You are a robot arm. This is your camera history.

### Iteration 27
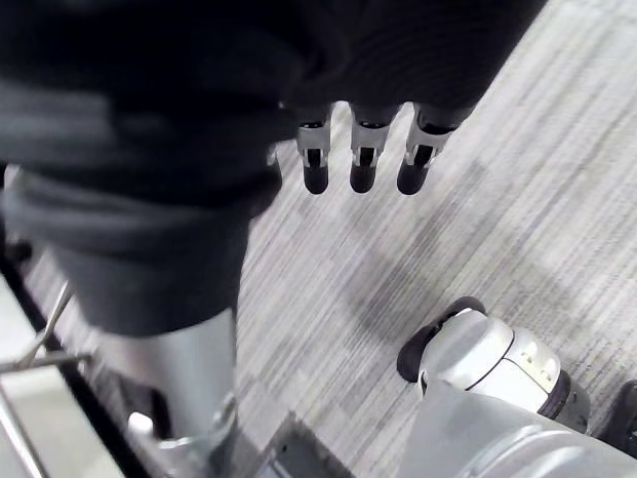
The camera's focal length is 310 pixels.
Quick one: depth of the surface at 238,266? ~69 millimeters
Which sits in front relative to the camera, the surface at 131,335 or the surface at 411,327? the surface at 131,335
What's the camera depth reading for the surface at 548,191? ~551 millimeters
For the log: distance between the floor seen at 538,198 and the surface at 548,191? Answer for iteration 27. ~20 millimeters

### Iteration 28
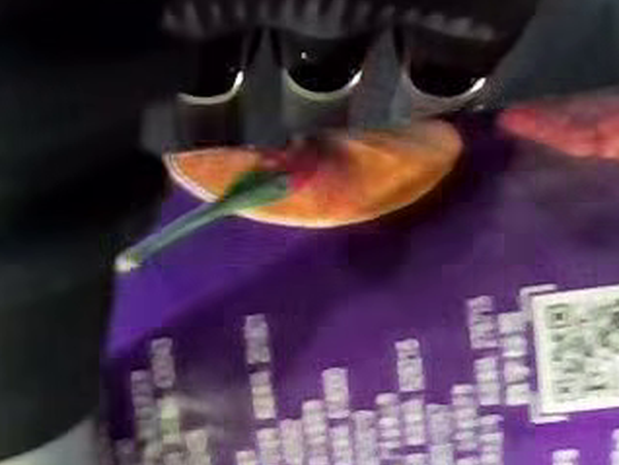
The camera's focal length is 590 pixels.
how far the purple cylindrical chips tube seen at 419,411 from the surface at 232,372 ~27 millimeters
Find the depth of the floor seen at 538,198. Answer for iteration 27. ~553 millimeters
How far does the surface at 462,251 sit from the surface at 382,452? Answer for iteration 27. ~406 millimeters
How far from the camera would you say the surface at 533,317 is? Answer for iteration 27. ~526 millimeters
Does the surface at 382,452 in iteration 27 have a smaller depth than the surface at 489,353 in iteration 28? no
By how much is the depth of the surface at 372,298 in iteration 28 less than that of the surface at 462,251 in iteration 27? 492 millimeters
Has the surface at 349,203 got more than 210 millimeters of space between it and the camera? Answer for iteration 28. no
